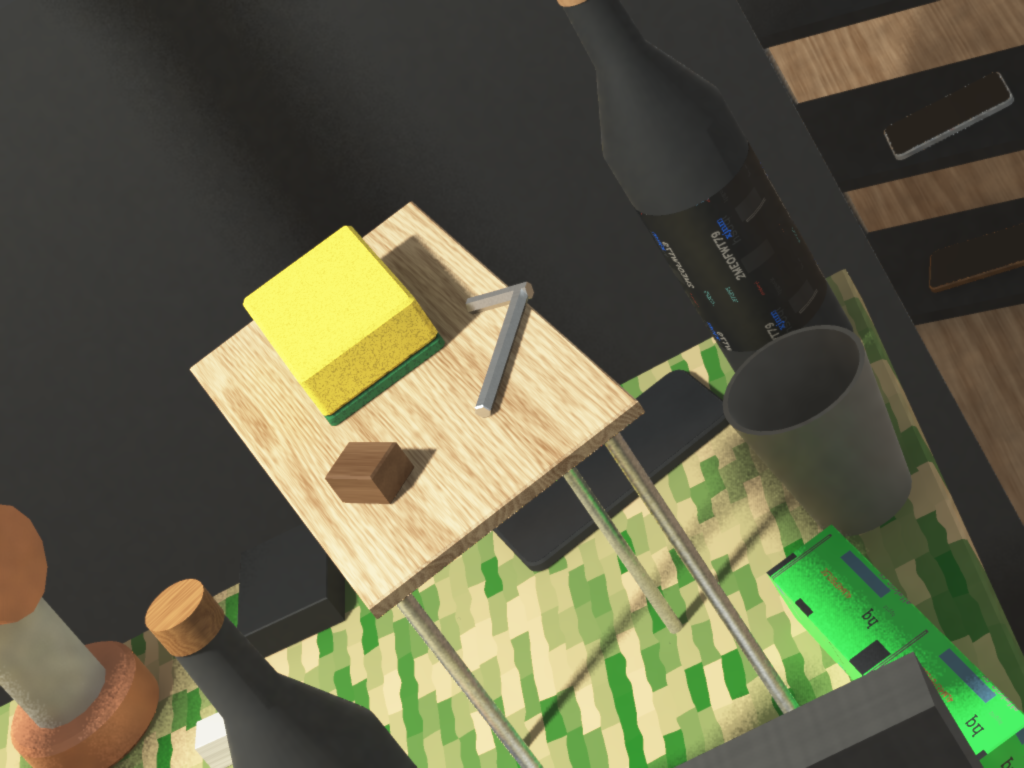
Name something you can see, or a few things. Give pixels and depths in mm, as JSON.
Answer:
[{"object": "sponge", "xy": [343, 324], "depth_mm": 1111}, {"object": "hex key", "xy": [504, 338], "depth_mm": 1082}]

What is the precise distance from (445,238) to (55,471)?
84.6cm

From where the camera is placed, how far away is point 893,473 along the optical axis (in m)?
1.336

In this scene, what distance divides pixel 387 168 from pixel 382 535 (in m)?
0.840

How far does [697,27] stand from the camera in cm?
180.4

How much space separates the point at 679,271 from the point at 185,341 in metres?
0.585

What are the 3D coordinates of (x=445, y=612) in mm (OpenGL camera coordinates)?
(-40, -139, -1485)

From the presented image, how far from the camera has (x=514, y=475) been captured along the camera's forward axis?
1.014 m

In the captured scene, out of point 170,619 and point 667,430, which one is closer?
point 170,619

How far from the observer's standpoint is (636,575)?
134.0cm

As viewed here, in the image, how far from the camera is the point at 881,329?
197.0 cm

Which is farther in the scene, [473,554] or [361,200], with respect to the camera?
[361,200]

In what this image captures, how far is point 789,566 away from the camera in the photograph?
129.9cm

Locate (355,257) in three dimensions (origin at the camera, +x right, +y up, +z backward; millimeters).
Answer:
(-74, 59, -1151)

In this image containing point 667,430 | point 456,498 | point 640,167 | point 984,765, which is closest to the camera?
point 456,498

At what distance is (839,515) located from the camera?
1.340 m

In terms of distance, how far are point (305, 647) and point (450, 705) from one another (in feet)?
0.485

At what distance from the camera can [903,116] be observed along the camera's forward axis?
278.4 cm
